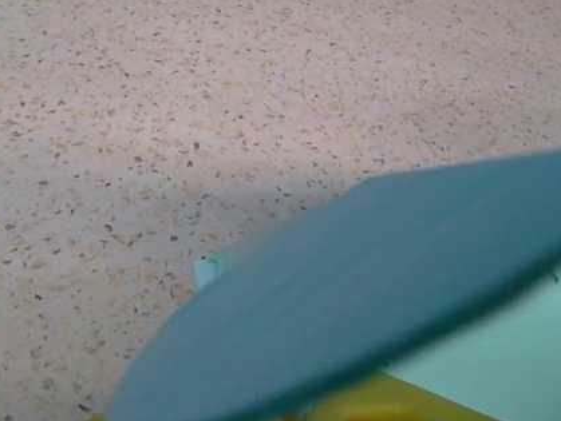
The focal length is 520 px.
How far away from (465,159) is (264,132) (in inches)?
3.98

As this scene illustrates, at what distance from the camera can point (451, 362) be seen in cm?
19.5

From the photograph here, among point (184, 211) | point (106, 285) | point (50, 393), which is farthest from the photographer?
point (184, 211)

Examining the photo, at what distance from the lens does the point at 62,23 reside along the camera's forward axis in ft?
0.930

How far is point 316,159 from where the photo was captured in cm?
24.3

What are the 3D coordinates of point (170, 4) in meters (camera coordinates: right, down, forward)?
(-0.066, -0.125, 0.310)

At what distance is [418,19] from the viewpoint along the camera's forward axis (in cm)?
34.3

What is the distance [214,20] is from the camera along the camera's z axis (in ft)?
1.005

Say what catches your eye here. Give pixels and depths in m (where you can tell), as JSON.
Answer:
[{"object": "paper box", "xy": [391, 267]}, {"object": "speckled table", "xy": [58, 68], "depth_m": 0.259}]

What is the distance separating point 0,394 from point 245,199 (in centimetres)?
11.2

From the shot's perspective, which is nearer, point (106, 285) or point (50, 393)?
point (50, 393)

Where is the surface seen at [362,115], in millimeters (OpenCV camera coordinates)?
(42, -49, 268)

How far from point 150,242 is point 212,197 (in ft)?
0.109

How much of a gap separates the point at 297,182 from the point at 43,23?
0.563 feet

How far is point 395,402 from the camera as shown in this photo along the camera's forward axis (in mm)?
71

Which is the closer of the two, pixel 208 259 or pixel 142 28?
pixel 208 259

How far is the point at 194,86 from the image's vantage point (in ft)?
0.868

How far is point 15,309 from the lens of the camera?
17.7cm
